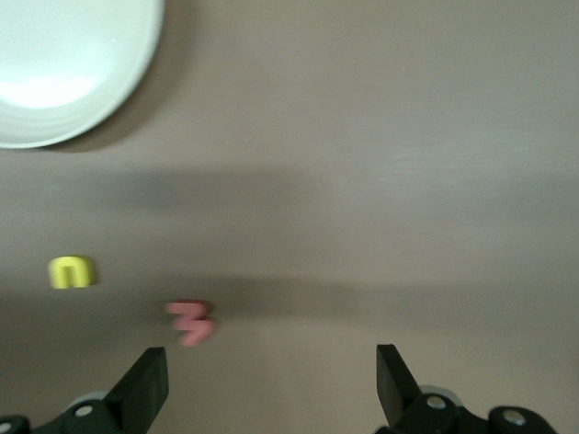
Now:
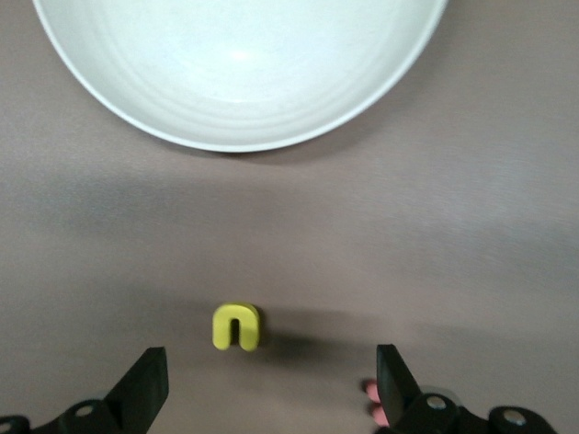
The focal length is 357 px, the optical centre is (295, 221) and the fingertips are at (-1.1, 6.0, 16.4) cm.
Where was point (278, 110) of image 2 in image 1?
[70, 112]
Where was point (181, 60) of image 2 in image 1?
out of view
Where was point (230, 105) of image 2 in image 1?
[36, 111]
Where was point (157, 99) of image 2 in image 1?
out of view
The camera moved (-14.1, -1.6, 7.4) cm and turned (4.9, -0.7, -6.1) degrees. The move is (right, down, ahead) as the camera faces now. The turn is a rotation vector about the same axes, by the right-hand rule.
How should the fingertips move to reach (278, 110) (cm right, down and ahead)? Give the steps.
Same point in image 1: (70, 112)
Lens distortion: small
Without the rotation = (70, 112) rotated by (-4.9, 0.7, 6.1) degrees = (92, 123)
Shift in x = 92 - 278 = -186 px
Pixels from centre = 92 - 295 = -203 px
Depth = (focal length × move right - pixels from centre × move ahead) / shift = (357 × (-14.1) - (-203) × 7.4) / (-186) = (-5033.7 - (-1502.2)) / (-186) = -3531.5 / (-186) = 19.0 cm
Right of the camera = (x - centre x) × depth / focal length = (278 - 295) × 19.0 / 357 = -0.9 cm
Down from the camera = (y - centre y) × depth / focal length = (110 - 221) × 19.0 / 357 = -5.9 cm
From the fingertips = (right, down, depth) - fingertips = (-0.9, -5.9, 19.0) - (-1.1, 6.0, 16.4) = (0.2, -11.9, 2.6) cm
Is that point where the fingertips would close? no
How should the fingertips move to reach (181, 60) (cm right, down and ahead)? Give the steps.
Same point in image 1: out of view, so can't triangulate
Depth ≈ 18.7 cm
Right of the camera = (x - centre x) × depth / focal length = (181 - 295) × 18.7 / 357 = -6.0 cm
Down from the camera = (y - centre y) × depth / focal length = (60 - 221) × 18.7 / 357 = -8.4 cm
From the fingertips = (right, down, depth) - fingertips = (-6.0, -8.4, 18.7) - (-1.1, 6.0, 16.4) = (-4.9, -14.4, 2.3) cm
Is that point where the fingertips would close? no
